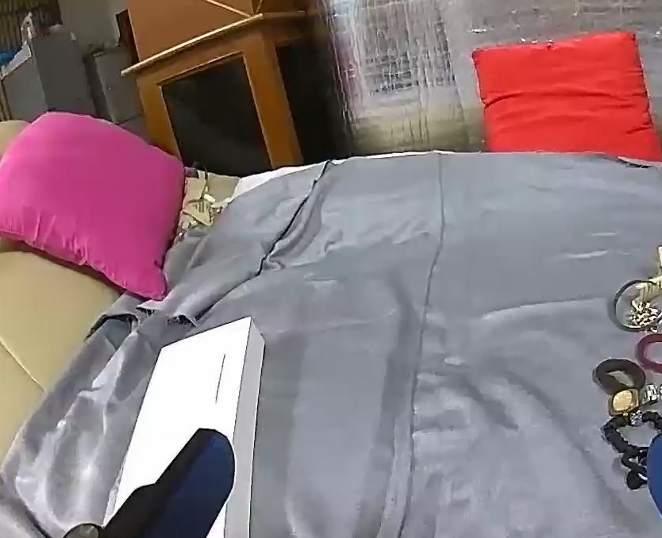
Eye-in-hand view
Of the two, the pink cushion at (77, 197) and the white flat box at (182, 399), the farther is the pink cushion.
In the comparison between point (474, 6) and the scrunchie at (603, 377), the closer to the camera is the scrunchie at (603, 377).
From the camera's viewpoint, the farther of point (495, 67) and point (182, 324) is point (495, 67).
The scene depth at point (617, 48) is 92.6 centimeters.
